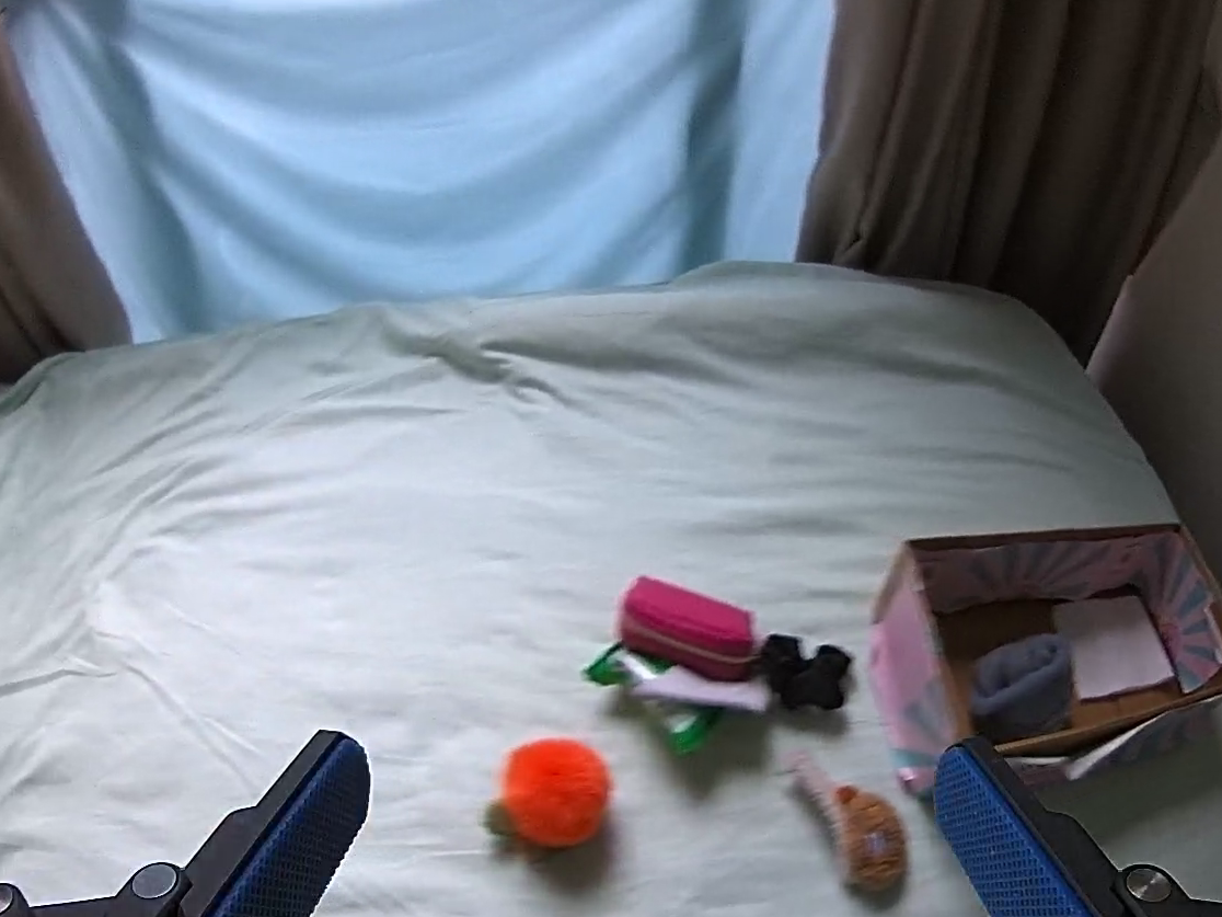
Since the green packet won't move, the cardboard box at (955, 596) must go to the left in the image to meet it.
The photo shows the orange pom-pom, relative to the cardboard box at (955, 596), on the left.
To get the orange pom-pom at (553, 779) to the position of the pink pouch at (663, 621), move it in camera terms 6.9 cm to the right, 9.3 cm up and 7.1 cm forward.
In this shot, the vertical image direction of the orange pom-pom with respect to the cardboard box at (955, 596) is down.
